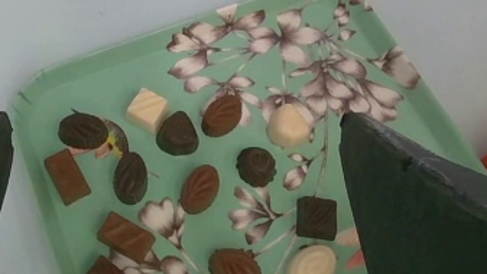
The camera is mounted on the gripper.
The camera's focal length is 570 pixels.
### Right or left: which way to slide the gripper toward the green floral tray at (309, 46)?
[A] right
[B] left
A

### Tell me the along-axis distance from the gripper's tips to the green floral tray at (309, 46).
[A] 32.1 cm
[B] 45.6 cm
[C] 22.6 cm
C

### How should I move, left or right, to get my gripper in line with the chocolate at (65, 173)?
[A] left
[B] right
A

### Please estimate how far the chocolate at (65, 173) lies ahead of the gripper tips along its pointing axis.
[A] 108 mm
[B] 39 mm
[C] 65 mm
A

